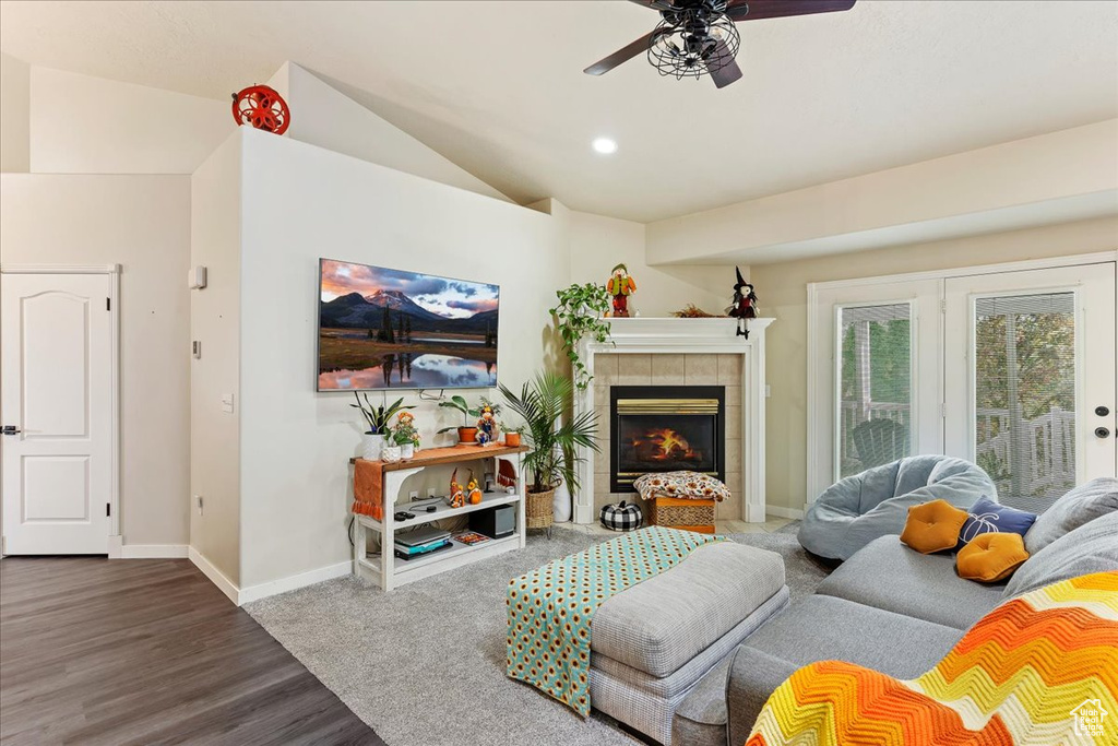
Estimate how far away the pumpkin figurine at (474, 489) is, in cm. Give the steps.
Edge pixels: (473, 474), (474, 505)
Actual span ~ 21.2 cm
Apparent span = sqrt((474 - 473)**2 + (505 - 474)**2) = 31 px
Focal length ~ 550 px
Distance from the camera = focal length * actual span / apparent span = 550 * 21.2 / 31 = 376.1 cm
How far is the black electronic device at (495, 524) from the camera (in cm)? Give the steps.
Edge pixels: (468, 527), (516, 517)
Actual span ~ 35.7 cm
Apparent span = sqrt((516 - 468)**2 + (527 - 517)**2) = 49 px
Distance from the camera = focal length * actual span / apparent span = 550 * 35.7 / 49 = 400.7 cm
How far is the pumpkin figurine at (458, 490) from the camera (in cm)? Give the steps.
Edge pixels: (456, 468), (456, 508)
Actual span ~ 27.1 cm
Apparent span = 508 - 468 = 40 px
Distance from the camera = focal length * actual span / apparent span = 550 * 27.1 / 40 = 372.6 cm
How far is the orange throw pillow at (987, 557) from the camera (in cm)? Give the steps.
Edge pixels: (955, 557), (1028, 557)
Actual span ~ 30.3 cm
Apparent span = 1028 - 955 = 73 px
Distance from the camera = focal length * actual span / apparent span = 550 * 30.3 / 73 = 228.3 cm
